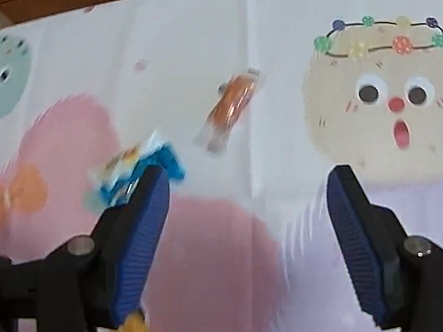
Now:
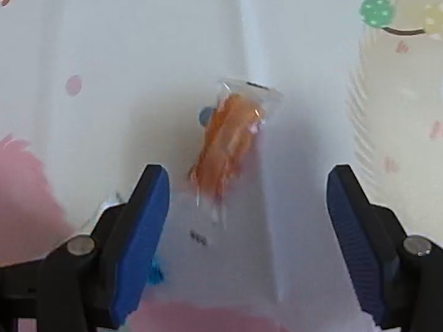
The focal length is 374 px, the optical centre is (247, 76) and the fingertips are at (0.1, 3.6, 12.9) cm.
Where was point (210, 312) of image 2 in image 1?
[209, 201]
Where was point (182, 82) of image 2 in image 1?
[210, 70]
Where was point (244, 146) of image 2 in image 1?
[242, 103]
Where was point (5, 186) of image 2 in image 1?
[74, 127]
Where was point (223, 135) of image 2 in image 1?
[231, 96]
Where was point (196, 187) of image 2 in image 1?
[213, 122]
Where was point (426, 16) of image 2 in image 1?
[350, 48]
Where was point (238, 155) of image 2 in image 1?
[238, 108]
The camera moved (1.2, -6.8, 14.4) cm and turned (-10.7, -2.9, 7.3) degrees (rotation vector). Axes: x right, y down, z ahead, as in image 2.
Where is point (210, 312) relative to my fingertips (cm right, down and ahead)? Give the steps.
In image 1: (209, 201)
Lens distortion: too large to triangulate
Depth ~ 15.9 cm
Right of the camera ~ -1.9 cm
Down from the camera ~ 11.7 cm
Offset = (right, down, depth) - fingertips = (-1.9, 11.7, 15.9) - (0.1, 3.6, 12.9) = (-2.0, 8.1, 3.0) cm
If I closed now, would that point be between the fingertips? no
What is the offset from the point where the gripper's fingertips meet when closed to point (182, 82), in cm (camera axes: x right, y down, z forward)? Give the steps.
In image 1: (210, 70)
Lens distortion: small
Corrected for the turn = (210, 70) rotated by (10.7, 2.9, -7.3) degrees = (224, 3)
Disparity in y = 3 - 82 = -79 px
Pixels from centre = 3 - 76 = -73 px
Depth = (focal length * move down - pixels from centre * move ahead) / disparity = (374 * (-6.8) - (-73) * 14.4) / (-79) = (-2543.2 - (-1051.2)) / (-79) = -1492 / (-79) = 18.9 cm
Right of the camera = (x - centre x) * depth / focal length = (182 - 247) * 18.9 / 374 = -3.3 cm
Down from the camera = (y - centre y) * depth / focal length = (82 - 76) * 18.9 / 374 = 0.3 cm
Offset = (right, down, depth) - fingertips = (-3.3, 0.3, 18.9) - (0.1, 3.6, 12.9) = (-3.4, -3.3, 6.0) cm
If I closed now, would that point be between the fingertips? no
